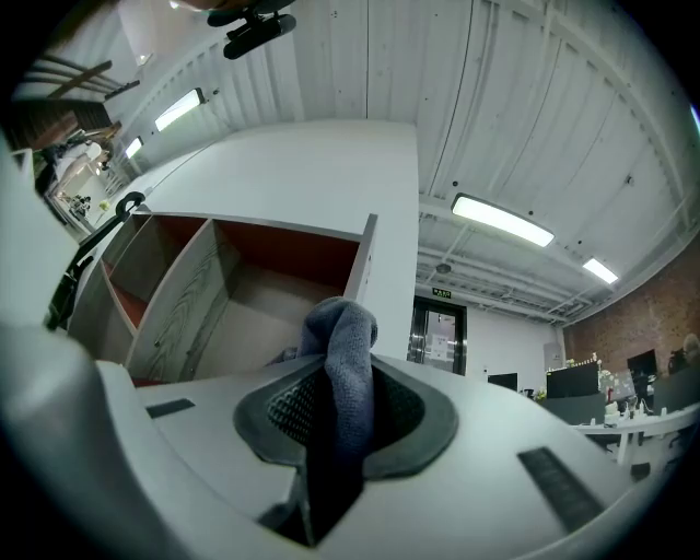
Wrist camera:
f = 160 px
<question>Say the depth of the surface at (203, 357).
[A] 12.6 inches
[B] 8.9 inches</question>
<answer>B</answer>
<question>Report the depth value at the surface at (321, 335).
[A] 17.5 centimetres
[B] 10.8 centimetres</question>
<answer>B</answer>
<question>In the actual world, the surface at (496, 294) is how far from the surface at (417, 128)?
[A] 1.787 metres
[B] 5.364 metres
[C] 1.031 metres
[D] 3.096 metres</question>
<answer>D</answer>
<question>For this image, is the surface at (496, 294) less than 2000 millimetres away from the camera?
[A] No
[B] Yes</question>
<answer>A</answer>
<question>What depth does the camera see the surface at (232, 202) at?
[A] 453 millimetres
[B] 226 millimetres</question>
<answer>A</answer>
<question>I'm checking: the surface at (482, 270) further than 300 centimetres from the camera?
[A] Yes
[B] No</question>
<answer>B</answer>
